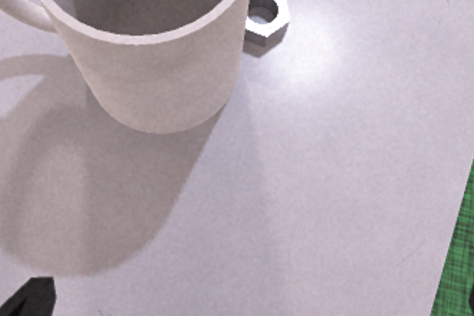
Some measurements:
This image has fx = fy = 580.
Hey, is the hand aimed at the nut to within about 1 cm?
A) Yes
B) No
=> B)
Is the robot's tool lined up with the point at x=126, y=196, allowing 4 cm of error?
A) Yes
B) No
=> B)
The point at x=236, y=313: lateral and vertical shift needed to align the TCP?
A) 0.2 cm left; 11.4 cm down
B) 0.2 cm left; 11.4 cm up
=> A)
What is the remaining forward travel for the fingers to reach the point at x=126, y=196?
A) 26.8 cm
B) 13.1 cm
=> B)
